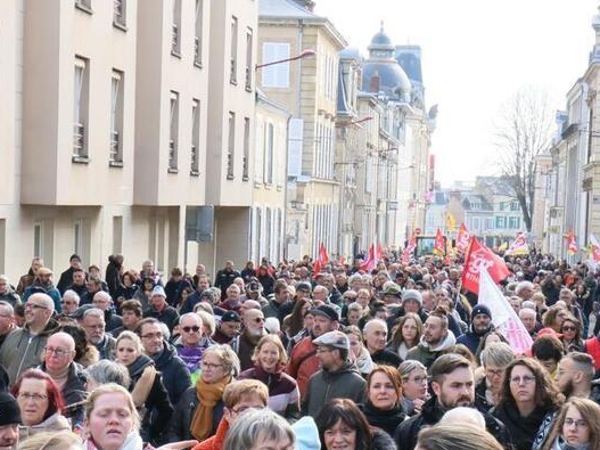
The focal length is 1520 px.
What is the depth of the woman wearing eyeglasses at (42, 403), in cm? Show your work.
Edges: (35, 368), (46, 431)
True span ≈ 30.4 cm
Span in pixels = √((46 − 35)² + (431 − 368)²) = 64 px
Distance from the camera = focal length × true span / span in pixels = 1520 × 30.4 / 64 = 722.0 cm
